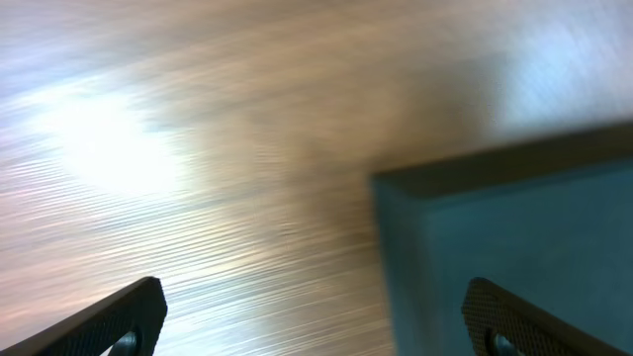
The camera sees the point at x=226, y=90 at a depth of 19cm.
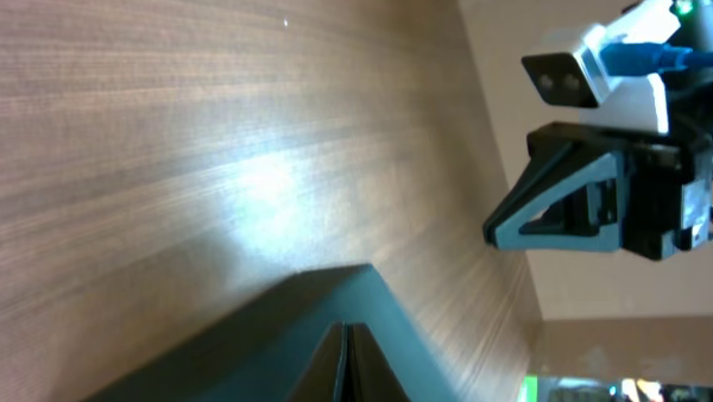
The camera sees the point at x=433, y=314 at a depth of 52cm.
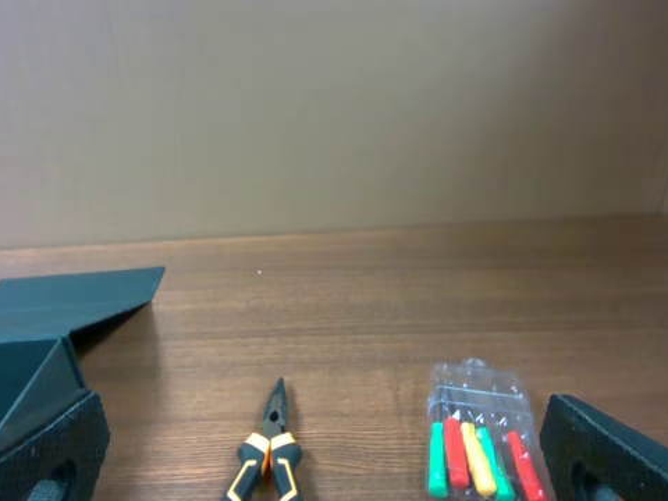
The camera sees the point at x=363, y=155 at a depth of 60cm.
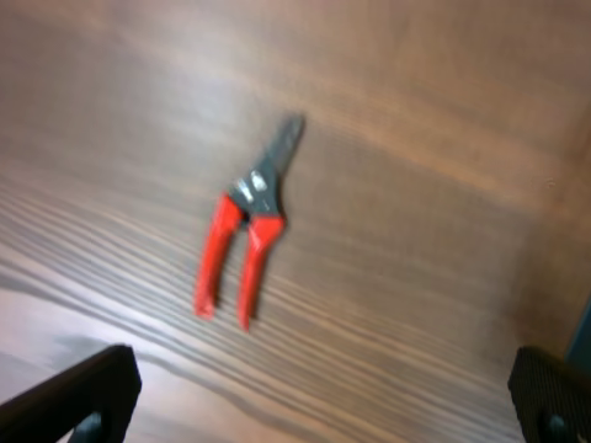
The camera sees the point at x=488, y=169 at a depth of 29cm.
